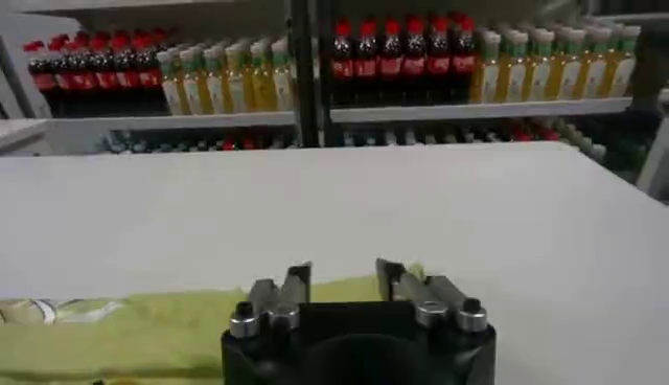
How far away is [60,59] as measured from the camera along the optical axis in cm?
108.7

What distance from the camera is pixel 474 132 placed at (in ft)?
4.095

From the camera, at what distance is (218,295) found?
1.024 feet

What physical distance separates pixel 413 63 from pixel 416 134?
29.5 cm

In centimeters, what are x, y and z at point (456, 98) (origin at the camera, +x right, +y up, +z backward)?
(36.3, 30.9, -106.6)

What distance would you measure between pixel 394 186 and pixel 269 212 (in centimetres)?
17.5

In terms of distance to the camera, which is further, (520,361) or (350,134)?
(350,134)

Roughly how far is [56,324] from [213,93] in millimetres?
937

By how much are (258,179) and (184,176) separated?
124mm

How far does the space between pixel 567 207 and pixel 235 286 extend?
38.9cm

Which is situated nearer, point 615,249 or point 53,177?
point 615,249

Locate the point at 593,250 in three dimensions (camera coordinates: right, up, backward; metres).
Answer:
(0.255, -0.051, -0.343)

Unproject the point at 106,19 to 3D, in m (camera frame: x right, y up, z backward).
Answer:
(-0.883, 0.681, -1.299)

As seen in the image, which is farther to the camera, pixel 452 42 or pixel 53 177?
pixel 452 42

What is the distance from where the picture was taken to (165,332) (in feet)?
0.911

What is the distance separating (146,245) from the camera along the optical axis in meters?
0.385

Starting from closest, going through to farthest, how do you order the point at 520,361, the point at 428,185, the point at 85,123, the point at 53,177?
the point at 520,361 < the point at 428,185 < the point at 53,177 < the point at 85,123

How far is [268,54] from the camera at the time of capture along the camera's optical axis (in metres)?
1.065

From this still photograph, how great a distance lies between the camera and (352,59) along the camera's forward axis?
1.037m

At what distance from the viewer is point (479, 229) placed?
38.3 centimetres

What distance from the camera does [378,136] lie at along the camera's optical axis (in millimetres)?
1269

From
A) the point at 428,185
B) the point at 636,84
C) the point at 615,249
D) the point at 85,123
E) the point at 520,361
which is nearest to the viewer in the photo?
the point at 520,361

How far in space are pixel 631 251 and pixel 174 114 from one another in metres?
1.198
